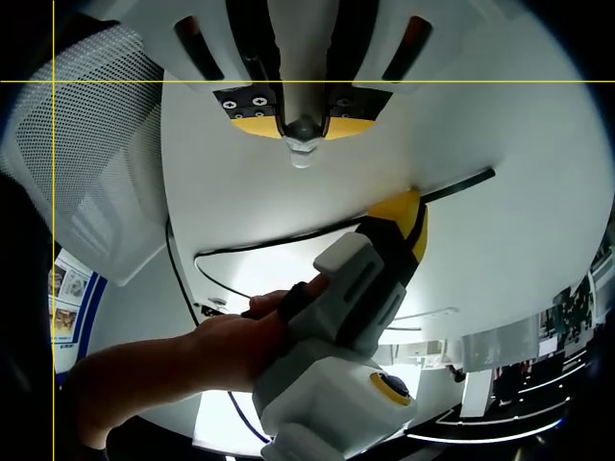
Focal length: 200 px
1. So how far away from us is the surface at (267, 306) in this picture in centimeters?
13.3 cm
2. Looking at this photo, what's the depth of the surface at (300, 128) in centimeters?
11.6 cm
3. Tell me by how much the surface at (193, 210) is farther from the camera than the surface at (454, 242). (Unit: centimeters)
7.1 cm
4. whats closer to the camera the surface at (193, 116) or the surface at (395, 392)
the surface at (395, 392)
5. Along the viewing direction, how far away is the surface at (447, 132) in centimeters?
9.6 cm
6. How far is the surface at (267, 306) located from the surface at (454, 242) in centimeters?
20.0 cm
